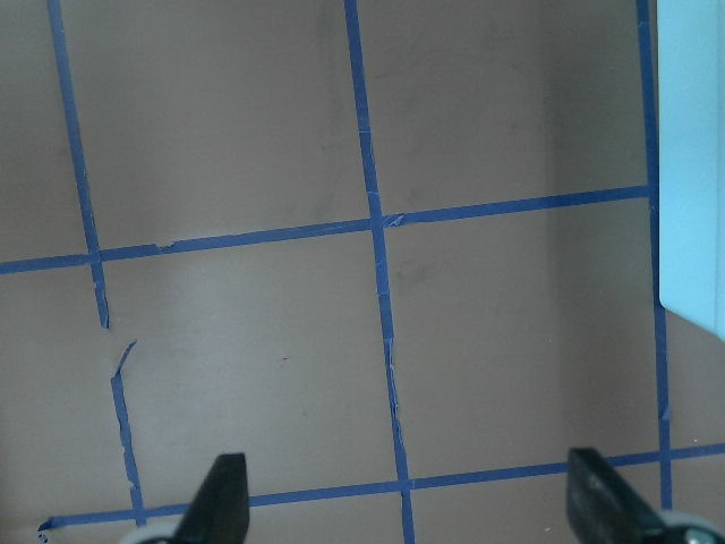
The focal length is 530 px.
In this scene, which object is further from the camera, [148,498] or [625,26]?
[148,498]

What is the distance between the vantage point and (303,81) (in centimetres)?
43.9

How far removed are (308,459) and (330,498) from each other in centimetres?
4.3

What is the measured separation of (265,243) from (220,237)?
0.039m

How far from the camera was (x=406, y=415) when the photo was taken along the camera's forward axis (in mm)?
478

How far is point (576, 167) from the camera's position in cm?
44.8

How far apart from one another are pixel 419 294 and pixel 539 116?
18.1cm

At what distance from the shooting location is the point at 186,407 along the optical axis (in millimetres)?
477

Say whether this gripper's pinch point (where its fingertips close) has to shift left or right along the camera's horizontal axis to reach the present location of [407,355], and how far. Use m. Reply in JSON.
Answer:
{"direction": "right", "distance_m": 0.026}

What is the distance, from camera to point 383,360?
471 mm

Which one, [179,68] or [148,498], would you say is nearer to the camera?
[179,68]

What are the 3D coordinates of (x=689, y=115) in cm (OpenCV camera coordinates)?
(24.6, -11.9, 39.8)

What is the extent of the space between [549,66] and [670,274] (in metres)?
0.202

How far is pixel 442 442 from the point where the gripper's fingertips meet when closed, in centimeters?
34.1

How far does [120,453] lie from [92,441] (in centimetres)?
2.8

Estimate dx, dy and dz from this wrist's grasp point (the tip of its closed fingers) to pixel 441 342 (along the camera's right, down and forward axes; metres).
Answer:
(0.056, 0.005, 0.309)

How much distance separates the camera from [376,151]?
446mm

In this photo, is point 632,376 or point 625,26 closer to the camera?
point 625,26

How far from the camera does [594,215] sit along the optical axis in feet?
1.488

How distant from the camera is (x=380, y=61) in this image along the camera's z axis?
43.7 centimetres

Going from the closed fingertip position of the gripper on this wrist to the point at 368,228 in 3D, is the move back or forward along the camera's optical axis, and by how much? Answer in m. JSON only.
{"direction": "forward", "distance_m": 0.295}

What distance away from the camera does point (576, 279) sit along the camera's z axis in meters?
0.461

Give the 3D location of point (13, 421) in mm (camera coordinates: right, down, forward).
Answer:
(-322, 136, 479)

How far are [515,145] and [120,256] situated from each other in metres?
0.353

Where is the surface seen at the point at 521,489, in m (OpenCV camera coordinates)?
(0.145, 0.201, 0.488)
